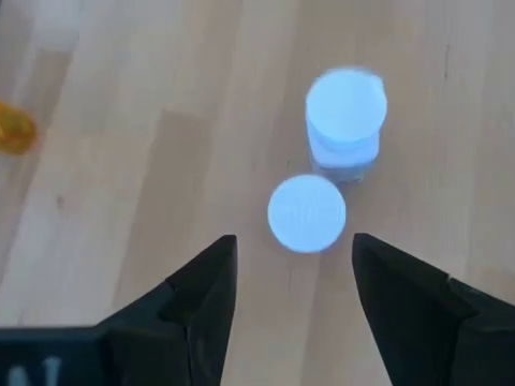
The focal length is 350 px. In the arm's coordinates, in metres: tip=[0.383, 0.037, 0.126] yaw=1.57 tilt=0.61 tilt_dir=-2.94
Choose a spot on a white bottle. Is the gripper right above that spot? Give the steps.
White bottle: at (346, 97)
Where the gripper would land: (310, 265)
Error right in the picture ≈ 0.021 m
Error up in the picture ≈ 0.077 m
Picture right, in the arm's axes = (cos(yaw), sin(yaw)) = (cos(1.57), sin(1.57)) = (0.001, 1.000)
Picture up, in the arm's axes = (-sin(yaw), cos(yaw)) = (-1.000, 0.001)
Move = error right × picture right + error up × picture up = 0.021 × (0.001, 1.000) + 0.077 × (-1.000, 0.001) = (-0.077, 0.021) m
Target = tip + move = (0.383, 0.037) + (-0.077, 0.021) = (0.306, 0.058) m
Length of the move = √((-0.077)² + 0.021²) = 0.080 m
Lined up (within 0.02 m)? 0.080 ≥ 0.02, so no
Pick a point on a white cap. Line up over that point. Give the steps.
White cap: at (307, 209)
Where the gripper would land: (310, 265)
Error right in the picture ≈ 0.001 m
Error up in the picture ≈ 0.023 m
Picture right, in the arm's axes = (cos(yaw), sin(yaw)) = (cos(1.57), sin(1.57)) = (0.001, 1.000)
Picture up, in the arm's axes = (-sin(yaw), cos(yaw)) = (-1.000, 0.001)
Move = error right × picture right + error up × picture up = 0.001 × (0.001, 1.000) + 0.023 × (-1.000, 0.001) = (-0.023, 0.001) m
Target = tip + move = (0.383, 0.037) + (-0.023, 0.001) = (0.360, 0.038) m
Length of the move = √((-0.023)² + 0.001²) = 0.023 m
Already lined up (within 0.02 m)? 0.023 ≥ 0.02, so no
